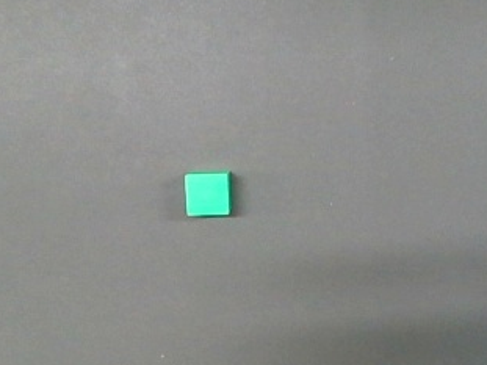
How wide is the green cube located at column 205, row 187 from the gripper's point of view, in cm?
3.8
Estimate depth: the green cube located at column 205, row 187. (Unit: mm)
511
